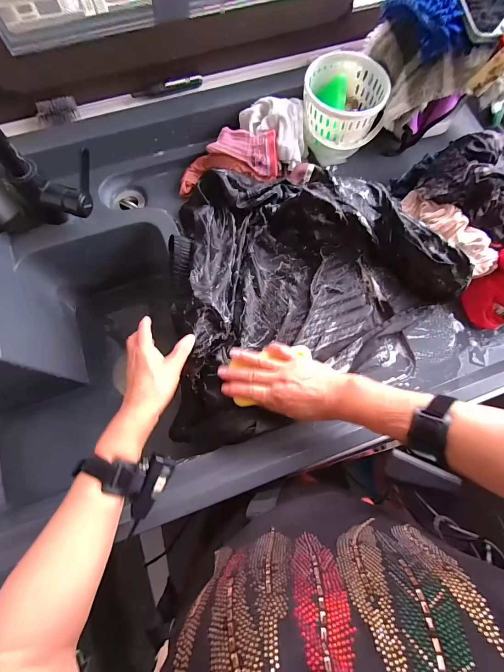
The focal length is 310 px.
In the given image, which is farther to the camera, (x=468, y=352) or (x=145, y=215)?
(x=145, y=215)

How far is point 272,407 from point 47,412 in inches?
20.52

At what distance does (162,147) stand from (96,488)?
55.2 centimetres

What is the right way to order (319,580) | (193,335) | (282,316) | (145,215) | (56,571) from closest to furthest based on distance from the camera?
(319,580)
(56,571)
(193,335)
(282,316)
(145,215)

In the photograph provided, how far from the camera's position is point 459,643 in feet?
0.576

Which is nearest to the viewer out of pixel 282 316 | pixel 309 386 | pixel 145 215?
pixel 309 386

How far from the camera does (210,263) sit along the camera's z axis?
50.1 cm

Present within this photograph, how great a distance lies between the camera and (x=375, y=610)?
0.198m

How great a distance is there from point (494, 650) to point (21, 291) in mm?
656

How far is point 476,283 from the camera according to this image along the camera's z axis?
47.3cm

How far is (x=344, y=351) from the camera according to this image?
482 mm

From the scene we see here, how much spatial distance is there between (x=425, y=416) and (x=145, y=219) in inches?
19.94

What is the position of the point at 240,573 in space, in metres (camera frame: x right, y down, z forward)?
(-0.008, 0.172, 0.228)

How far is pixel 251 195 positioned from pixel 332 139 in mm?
171

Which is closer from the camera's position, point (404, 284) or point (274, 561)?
point (274, 561)

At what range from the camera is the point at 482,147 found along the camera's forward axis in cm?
44.4

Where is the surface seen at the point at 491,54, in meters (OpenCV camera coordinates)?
(0.336, -0.396, 0.442)

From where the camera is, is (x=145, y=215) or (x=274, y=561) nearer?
(x=274, y=561)

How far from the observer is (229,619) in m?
0.195

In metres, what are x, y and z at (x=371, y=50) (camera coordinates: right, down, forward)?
(0.199, -0.476, 0.525)

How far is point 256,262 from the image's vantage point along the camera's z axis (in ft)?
1.695

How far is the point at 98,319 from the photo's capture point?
27.60 inches

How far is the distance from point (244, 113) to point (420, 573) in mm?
641
